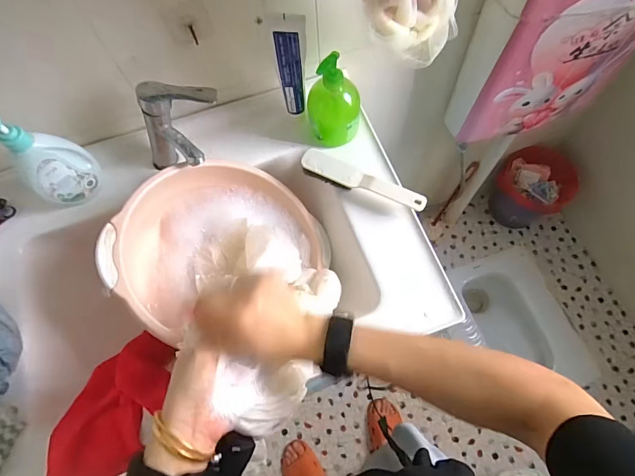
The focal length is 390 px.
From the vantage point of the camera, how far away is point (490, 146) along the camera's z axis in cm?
101.3

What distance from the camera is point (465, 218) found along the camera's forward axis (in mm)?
1444

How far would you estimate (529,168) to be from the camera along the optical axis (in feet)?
4.106

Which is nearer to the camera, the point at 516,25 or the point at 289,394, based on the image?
the point at 289,394

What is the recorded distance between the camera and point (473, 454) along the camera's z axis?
1169mm

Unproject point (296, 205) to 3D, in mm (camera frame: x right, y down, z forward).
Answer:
(-34, -56, 662)

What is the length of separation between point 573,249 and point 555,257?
0.075 m

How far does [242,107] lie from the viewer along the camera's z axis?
670 millimetres

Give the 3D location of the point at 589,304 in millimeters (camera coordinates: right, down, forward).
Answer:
(937, 230, 1294)

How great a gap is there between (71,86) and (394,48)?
1.458 feet

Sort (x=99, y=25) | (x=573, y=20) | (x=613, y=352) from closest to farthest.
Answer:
(x=99, y=25)
(x=573, y=20)
(x=613, y=352)

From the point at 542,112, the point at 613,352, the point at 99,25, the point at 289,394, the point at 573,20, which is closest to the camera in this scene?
the point at 289,394

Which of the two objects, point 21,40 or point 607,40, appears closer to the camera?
point 21,40

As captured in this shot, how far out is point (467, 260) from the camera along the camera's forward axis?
4.635ft

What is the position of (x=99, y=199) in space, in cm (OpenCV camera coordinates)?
(-35.6, -6.3, 64.6)

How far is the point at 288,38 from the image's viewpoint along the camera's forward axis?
51.6 cm

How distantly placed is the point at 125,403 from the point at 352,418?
34.16 inches

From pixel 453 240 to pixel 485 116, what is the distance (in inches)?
28.21

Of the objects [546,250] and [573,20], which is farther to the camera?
[546,250]

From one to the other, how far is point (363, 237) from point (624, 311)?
1228mm

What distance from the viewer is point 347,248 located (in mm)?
636

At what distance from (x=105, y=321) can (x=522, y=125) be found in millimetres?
903

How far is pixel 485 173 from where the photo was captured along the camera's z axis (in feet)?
3.704
